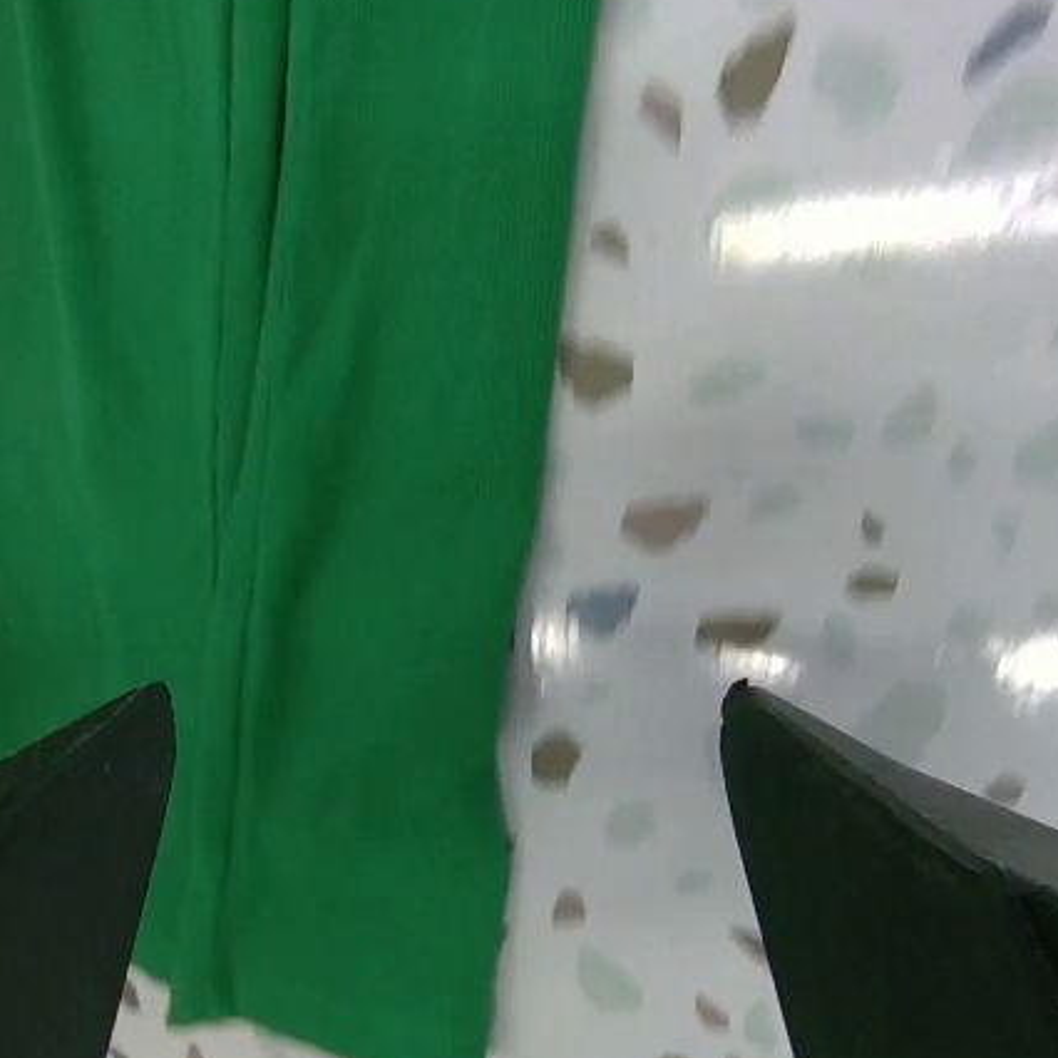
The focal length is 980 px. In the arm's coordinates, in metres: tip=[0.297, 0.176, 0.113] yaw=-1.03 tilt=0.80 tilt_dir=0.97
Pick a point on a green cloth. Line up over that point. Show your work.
Green cloth: at (271, 207)
Where the gripper would land: (608, 607)
Offset right in the picture ≈ -0.083 m
Offset up in the picture ≈ 0.097 m
Picture right, in the arm's axes = (cos(yaw), sin(yaw)) = (cos(-1.03), sin(-1.03)) = (0.515, -0.857)
Picture up, in the arm's axes = (-sin(yaw), cos(yaw)) = (0.857, 0.515)
Move = offset right · picture right + offset up · picture up = -0.083 · (0.515, -0.857) + 0.097 · (0.857, 0.515) = (0.040, 0.121) m
New position = tip + move = (0.297, 0.176) + (0.040, 0.121) = (0.337, 0.297) m
Length of the move = √(0.040² + 0.121²) = 0.127 m
Lined up already (within 0.02 m)? 0.127 ≥ 0.02, so no
